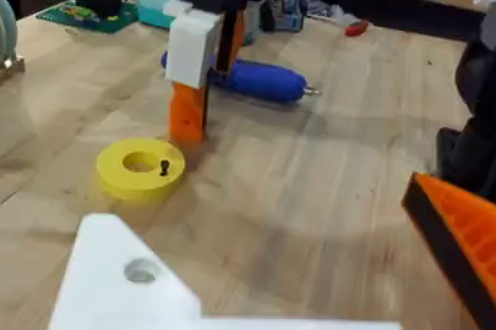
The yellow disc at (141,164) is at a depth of 47 centimeters.
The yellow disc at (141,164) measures 9 centimeters across.
